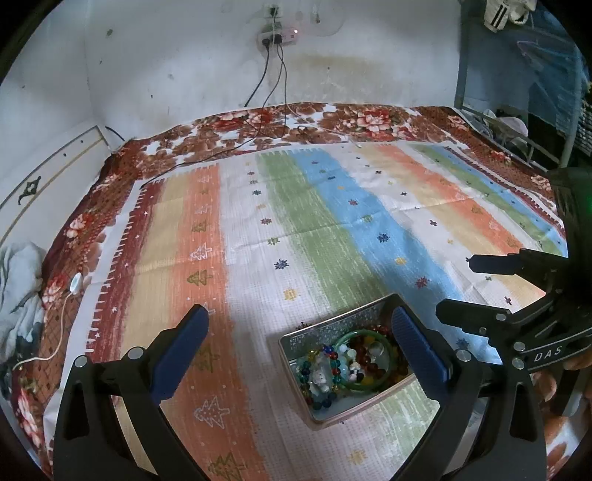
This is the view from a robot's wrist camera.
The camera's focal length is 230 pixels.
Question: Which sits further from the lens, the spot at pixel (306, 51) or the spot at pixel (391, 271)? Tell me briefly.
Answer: The spot at pixel (306, 51) is further away.

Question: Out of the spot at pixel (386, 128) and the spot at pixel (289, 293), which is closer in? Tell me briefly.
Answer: The spot at pixel (289, 293) is the nearer one.

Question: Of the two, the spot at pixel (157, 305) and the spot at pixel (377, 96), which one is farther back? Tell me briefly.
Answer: The spot at pixel (377, 96) is further away.

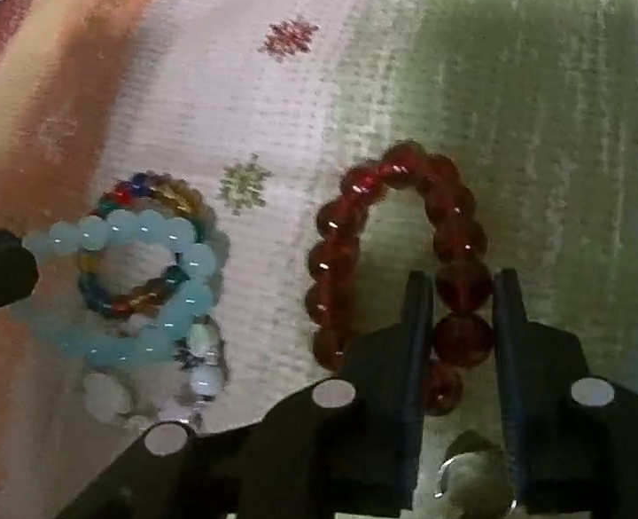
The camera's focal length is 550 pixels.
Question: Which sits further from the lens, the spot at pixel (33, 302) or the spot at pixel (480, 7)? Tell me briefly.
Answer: The spot at pixel (33, 302) is further away.

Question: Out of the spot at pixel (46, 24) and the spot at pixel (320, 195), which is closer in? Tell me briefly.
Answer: The spot at pixel (320, 195) is the nearer one.

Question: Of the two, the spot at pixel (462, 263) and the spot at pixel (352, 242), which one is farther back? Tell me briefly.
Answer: The spot at pixel (352, 242) is further away.

